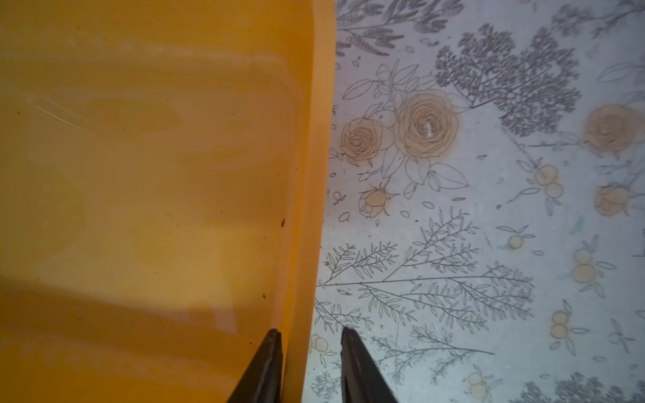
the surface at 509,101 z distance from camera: 13.4 cm
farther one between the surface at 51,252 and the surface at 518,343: the surface at 51,252
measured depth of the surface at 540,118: 13.3 cm
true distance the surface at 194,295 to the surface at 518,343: 21.3 cm
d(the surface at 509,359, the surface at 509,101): 14.8 cm
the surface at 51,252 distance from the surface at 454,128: 29.4 cm
